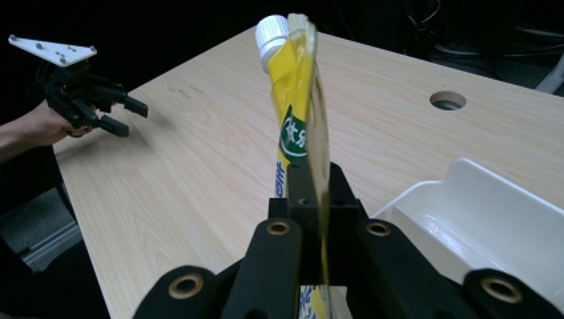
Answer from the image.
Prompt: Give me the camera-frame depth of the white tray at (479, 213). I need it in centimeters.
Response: Its depth is about 25.5 cm.

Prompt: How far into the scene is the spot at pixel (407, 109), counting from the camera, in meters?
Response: Somewhere near 0.433 m.

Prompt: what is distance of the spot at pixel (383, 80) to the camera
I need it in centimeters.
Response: 49.4 cm.

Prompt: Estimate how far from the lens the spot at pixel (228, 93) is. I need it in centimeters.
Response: 56.4 cm or so.

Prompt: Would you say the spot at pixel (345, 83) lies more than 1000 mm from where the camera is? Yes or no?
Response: no

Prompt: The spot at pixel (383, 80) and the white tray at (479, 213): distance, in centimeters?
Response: roughly 30.1 cm

